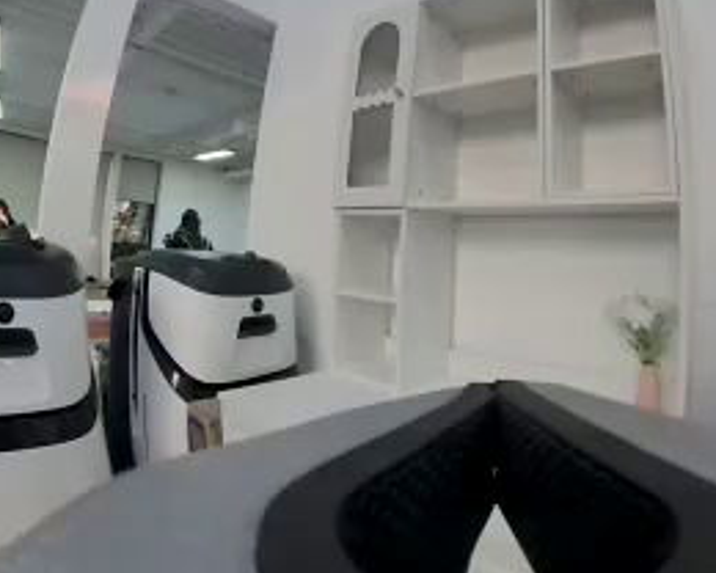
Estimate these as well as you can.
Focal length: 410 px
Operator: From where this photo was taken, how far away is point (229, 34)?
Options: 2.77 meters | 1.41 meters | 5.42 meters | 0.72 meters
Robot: 2.77 meters
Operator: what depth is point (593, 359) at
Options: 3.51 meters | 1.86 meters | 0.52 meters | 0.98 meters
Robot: 0.98 meters
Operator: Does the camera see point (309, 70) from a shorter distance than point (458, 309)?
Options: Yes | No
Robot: No
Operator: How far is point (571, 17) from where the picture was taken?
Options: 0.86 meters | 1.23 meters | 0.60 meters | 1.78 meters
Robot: 0.86 meters
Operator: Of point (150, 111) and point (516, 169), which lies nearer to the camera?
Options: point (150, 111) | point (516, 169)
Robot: point (516, 169)
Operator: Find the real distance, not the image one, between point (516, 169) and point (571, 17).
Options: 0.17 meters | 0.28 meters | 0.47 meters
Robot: 0.47 meters
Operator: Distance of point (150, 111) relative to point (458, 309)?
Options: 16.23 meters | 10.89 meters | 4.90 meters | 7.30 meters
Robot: 4.90 meters
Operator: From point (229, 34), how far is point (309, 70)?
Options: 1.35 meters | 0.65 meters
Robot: 1.35 meters
